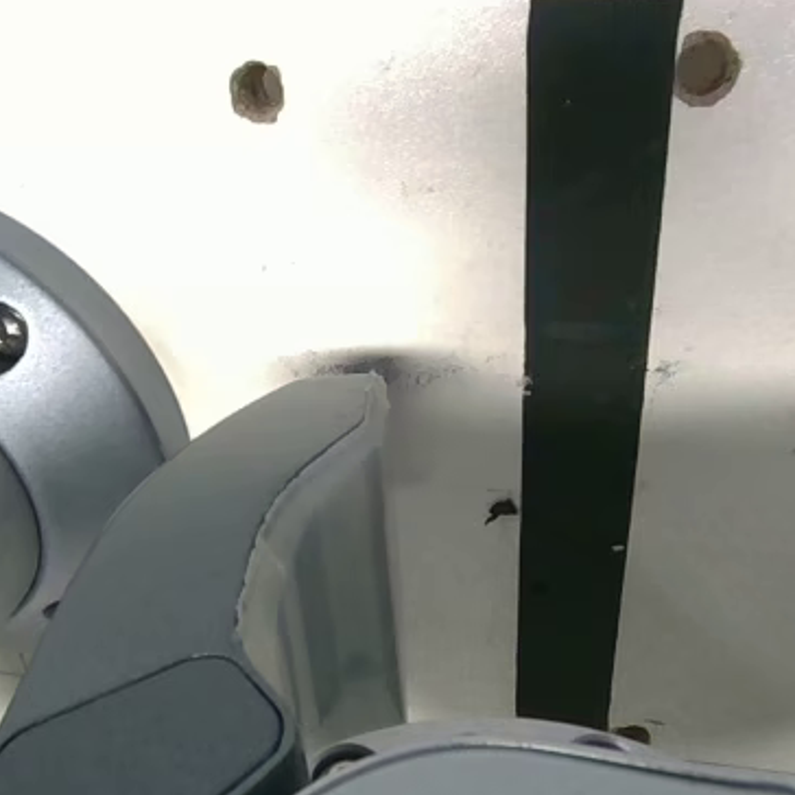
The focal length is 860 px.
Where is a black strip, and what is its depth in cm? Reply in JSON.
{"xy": [599, 354], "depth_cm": 14.0}
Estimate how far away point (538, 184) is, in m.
0.128
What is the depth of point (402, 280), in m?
0.141
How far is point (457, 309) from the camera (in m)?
0.141
